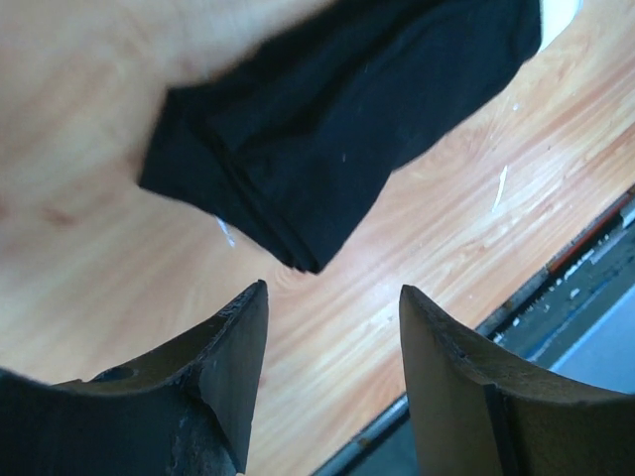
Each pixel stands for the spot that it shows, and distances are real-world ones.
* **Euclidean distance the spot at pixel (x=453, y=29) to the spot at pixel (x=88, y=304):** 209 mm.
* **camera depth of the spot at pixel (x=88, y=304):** 192 mm.
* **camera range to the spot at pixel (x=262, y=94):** 180 mm.
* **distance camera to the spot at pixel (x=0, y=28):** 143 mm.
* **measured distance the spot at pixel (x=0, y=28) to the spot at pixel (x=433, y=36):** 166 mm.
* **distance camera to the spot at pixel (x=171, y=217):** 194 mm.
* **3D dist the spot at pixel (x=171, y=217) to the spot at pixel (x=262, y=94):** 67 mm.
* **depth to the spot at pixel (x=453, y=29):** 200 mm.
